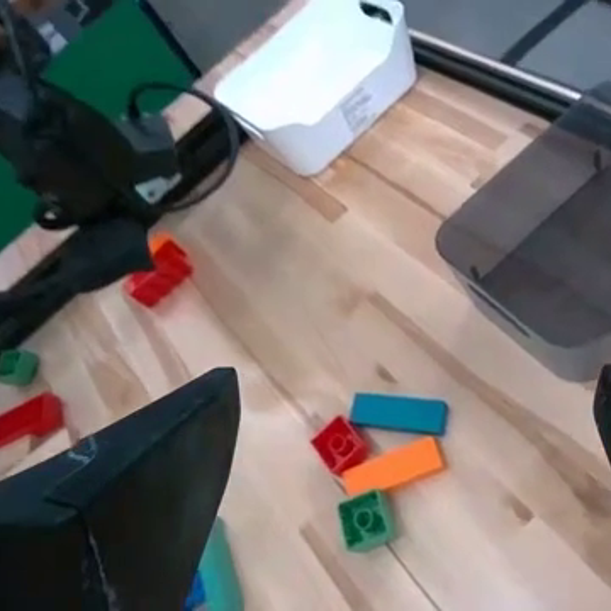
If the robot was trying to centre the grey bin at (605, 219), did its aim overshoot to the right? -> no
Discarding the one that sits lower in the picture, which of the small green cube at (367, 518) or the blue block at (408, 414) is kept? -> the blue block
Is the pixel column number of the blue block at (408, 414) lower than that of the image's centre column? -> no
